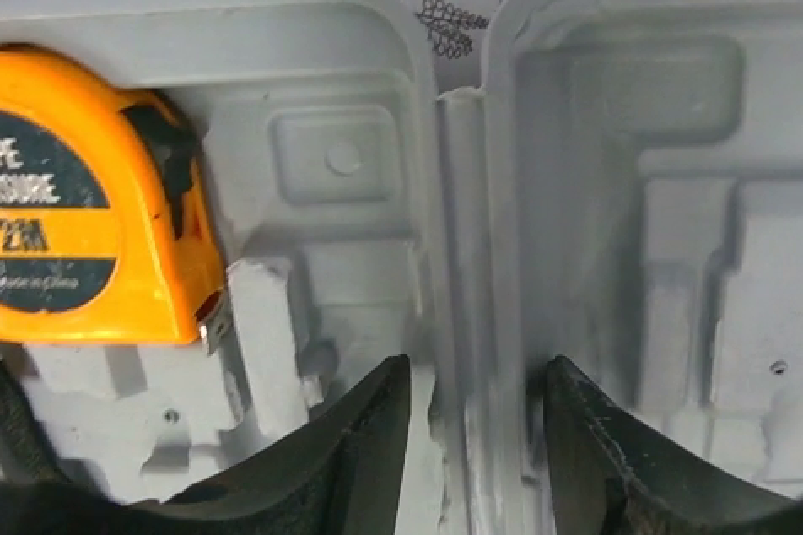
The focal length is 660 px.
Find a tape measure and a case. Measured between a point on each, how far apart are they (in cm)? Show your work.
Tape measure: pixel (73, 237), depth ~ 12.3 cm
Case: pixel (717, 186), depth ~ 12.8 cm
Difference in the image plane ~ 12.3 cm
Depth difference = 12.8 - 12.3 = 0.5 cm
Straight-line distance = sqrt(difference in the image plane**2 + depth difference**2) = sqrt(12.3**2 + 0.5**2) = 12.3 cm
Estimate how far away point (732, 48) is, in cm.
12.0
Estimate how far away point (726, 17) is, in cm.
11.4
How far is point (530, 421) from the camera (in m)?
0.14
